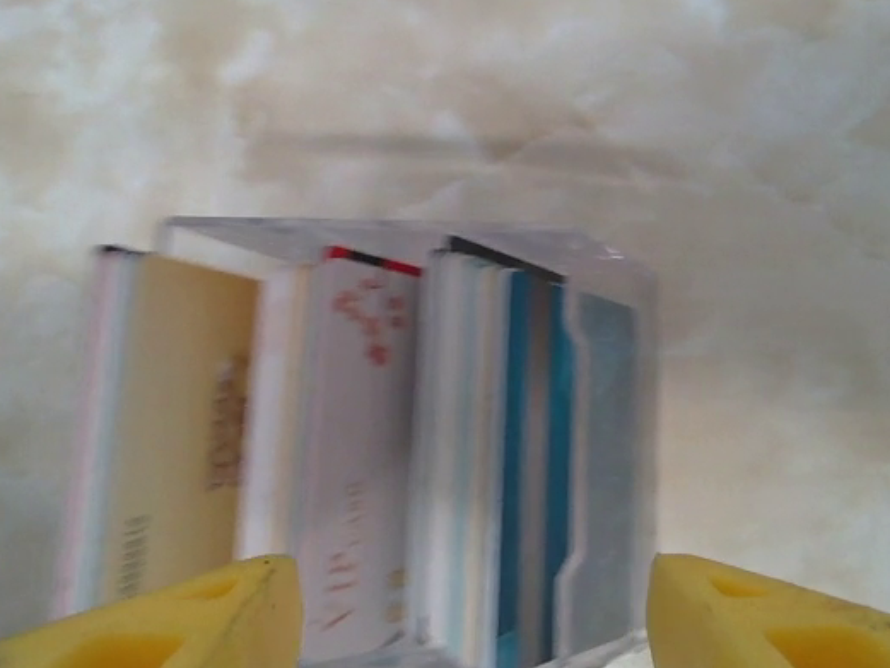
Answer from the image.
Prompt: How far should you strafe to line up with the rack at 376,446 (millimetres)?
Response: 22 to the left

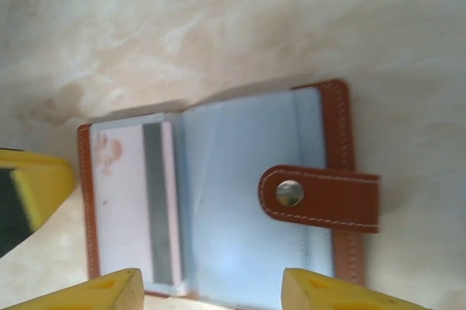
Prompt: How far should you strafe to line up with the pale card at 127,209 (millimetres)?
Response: 47 to the left

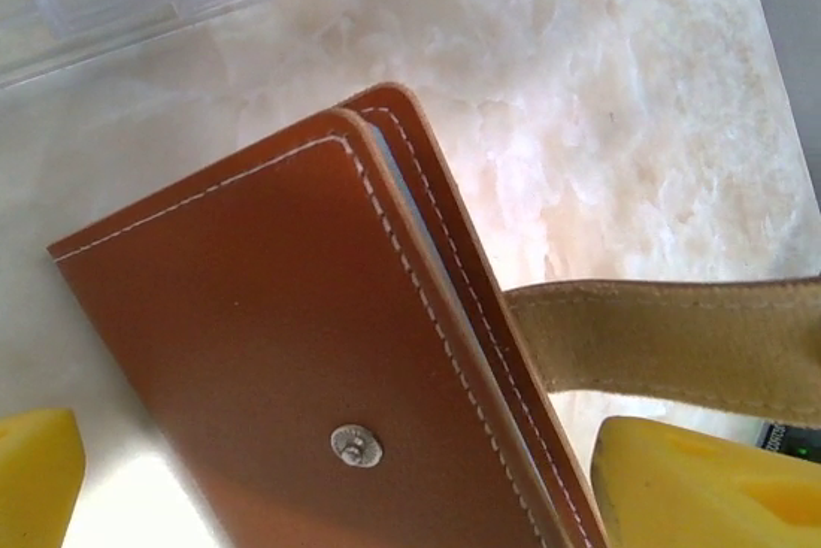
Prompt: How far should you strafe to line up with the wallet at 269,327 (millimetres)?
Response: 11 to the left

